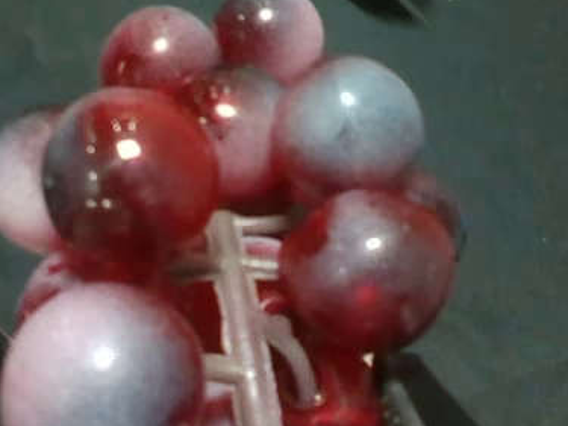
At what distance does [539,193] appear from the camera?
0.448 meters

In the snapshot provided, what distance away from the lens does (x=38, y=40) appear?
0.444 metres

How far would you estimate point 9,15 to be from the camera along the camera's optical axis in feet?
1.457

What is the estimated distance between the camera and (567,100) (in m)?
0.452

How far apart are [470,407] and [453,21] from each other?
0.602ft

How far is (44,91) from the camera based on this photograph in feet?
1.448

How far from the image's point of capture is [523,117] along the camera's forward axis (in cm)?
45.0

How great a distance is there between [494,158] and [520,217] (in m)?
0.031

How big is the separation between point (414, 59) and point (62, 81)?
17.2 cm

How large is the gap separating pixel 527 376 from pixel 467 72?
14.6 cm

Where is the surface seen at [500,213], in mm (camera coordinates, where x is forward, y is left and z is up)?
(447, -103, 0)

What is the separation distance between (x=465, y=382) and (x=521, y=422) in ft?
0.099

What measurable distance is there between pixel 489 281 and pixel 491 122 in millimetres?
76

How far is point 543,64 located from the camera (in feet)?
1.485

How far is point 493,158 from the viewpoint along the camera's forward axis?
44.8 cm

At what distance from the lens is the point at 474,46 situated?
1.483 feet

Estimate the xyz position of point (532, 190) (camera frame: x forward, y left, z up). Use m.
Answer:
(0.448, -0.118, 0.011)

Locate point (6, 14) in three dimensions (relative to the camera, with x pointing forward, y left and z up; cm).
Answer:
(44.4, 13.6, 9.7)
